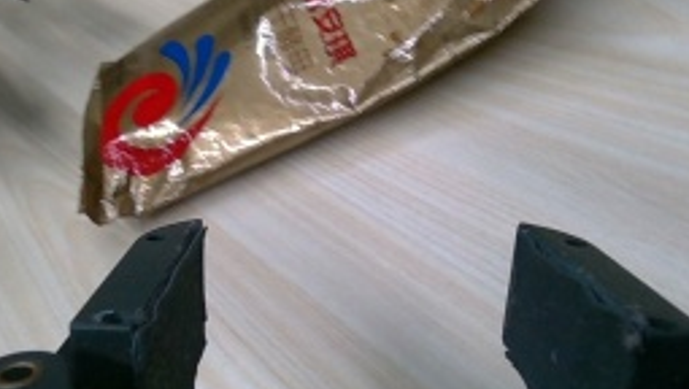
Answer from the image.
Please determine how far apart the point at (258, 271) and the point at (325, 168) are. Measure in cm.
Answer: approximately 4 cm
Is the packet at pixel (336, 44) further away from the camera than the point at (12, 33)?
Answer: no
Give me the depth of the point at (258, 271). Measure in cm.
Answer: approximately 19 cm
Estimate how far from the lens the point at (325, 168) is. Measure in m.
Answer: approximately 0.20 m
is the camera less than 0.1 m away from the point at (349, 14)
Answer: no
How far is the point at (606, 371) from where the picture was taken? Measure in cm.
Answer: approximately 8 cm
